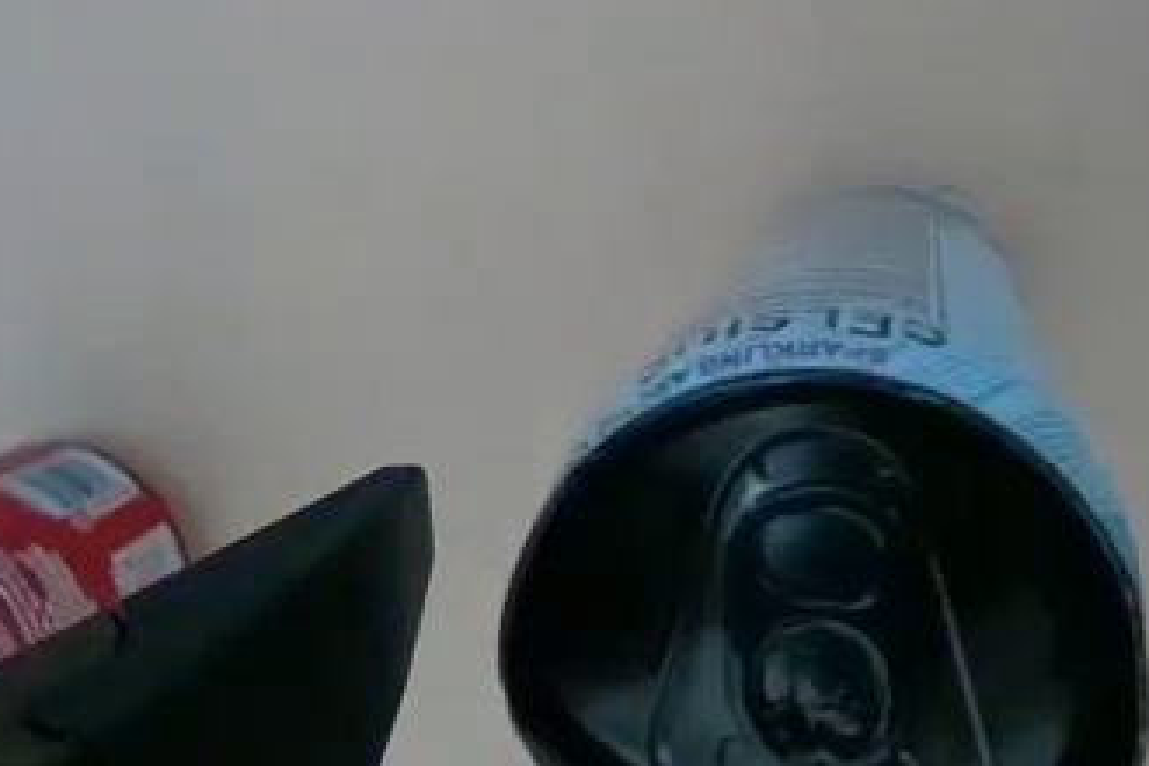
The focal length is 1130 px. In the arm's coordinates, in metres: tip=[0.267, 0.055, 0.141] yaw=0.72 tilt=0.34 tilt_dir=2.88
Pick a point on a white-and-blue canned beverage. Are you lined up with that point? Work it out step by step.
White-and-blue canned beverage: at (826, 642)
Going straight down, the gripper lands at: (814, 518)
Offset right in the picture ~ 0.003 m
Offset up in the picture ~ -0.006 m
Picture right, in the arm's axes = (cos(yaw), sin(yaw)) = (cos(0.72), sin(0.72)) = (0.752, 0.659)
Picture up, in the arm's axes = (-sin(yaw), cos(yaw)) = (-0.659, 0.752)
Move = offset right * picture right + offset up * picture up = 0.003 * (0.752, 0.659) + (-0.006) * (-0.659, 0.752) = (0.006, -0.003) m
Goal = tip + move = (0.267, 0.055) + (0.006, -0.003) = (0.273, 0.052) m
Length of the move = sqrt(0.006**2 + (-0.003)**2) = 0.007 m
Lined up (within 0.02 m)? 0.007 < 0.02, so yes
